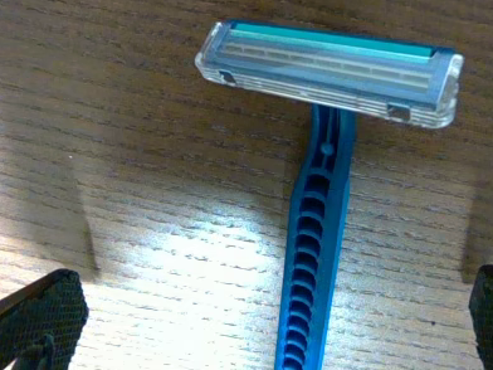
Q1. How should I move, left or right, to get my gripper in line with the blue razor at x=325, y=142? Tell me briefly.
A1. Should be right.

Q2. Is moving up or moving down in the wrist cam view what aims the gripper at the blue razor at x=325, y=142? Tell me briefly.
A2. Shift up.

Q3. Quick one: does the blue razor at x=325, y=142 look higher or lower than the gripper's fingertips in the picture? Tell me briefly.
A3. In the picture, the blue razor at x=325, y=142 appears higher than the gripper's fingertips.

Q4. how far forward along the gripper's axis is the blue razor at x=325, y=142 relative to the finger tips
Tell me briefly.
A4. 0.3 inches.

